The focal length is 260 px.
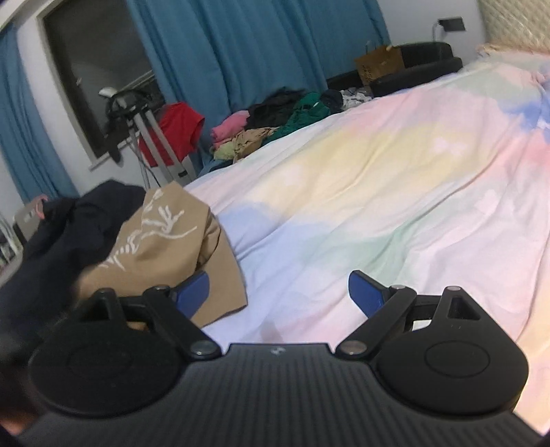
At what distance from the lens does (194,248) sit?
0.310 m

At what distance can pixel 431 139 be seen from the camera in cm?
40.9

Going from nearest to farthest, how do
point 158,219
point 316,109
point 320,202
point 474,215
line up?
1. point 474,215
2. point 158,219
3. point 320,202
4. point 316,109

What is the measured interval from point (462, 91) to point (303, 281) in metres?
0.621

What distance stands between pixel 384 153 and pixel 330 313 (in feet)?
1.074

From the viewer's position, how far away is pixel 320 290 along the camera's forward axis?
0.262 meters

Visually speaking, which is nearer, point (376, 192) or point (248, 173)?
point (376, 192)

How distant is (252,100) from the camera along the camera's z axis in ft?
5.020

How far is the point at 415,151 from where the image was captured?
40.5cm

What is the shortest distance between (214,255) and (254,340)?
5.29 inches

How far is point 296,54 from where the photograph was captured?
148.1 cm

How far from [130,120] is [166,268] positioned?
3.320 ft

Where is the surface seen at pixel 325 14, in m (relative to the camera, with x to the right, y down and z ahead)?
(0.323, -1.406, 1.364)

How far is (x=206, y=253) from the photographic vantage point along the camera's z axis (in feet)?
1.085

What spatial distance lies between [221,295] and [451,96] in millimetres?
663

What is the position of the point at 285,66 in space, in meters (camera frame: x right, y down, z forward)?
(0.045, -0.979, 1.490)

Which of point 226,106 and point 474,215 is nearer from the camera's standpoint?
point 474,215

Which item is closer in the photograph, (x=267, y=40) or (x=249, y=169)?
(x=249, y=169)

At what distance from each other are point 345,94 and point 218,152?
852 millimetres

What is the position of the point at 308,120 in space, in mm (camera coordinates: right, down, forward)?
(145, -466, 1208)

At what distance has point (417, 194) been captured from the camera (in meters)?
0.322

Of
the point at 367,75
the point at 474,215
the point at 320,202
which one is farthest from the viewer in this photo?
the point at 367,75

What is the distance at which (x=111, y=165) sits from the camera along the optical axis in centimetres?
155.8
